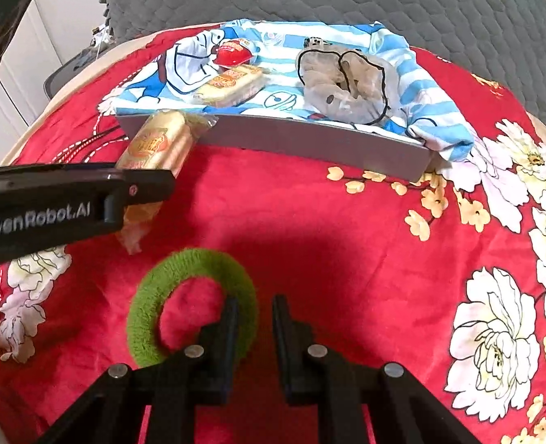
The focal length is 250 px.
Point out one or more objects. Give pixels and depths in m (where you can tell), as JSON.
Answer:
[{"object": "green fuzzy hair tie", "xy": [194, 304]}, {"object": "red floral blanket", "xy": [300, 239], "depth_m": 0.160}]

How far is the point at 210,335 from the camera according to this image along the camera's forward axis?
0.086m

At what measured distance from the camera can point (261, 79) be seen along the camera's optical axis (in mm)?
244

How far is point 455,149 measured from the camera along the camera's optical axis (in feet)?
0.460

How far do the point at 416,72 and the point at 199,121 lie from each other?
22.5 cm

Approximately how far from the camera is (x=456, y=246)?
14.2cm

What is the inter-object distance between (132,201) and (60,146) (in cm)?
25.8

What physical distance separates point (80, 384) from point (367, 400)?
0.180 meters

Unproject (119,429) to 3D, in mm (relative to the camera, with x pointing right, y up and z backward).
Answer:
(-39, -53, -38)

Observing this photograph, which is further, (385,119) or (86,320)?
(385,119)

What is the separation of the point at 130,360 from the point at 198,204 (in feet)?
0.402

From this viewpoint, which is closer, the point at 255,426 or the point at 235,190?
the point at 255,426

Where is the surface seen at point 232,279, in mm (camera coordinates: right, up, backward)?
(-22, -32, -135)

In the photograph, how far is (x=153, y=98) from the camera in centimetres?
24.0

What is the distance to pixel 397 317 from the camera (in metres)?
0.126

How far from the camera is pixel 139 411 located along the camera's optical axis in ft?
0.181

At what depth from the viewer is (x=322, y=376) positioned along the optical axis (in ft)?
0.219

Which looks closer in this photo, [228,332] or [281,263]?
[228,332]
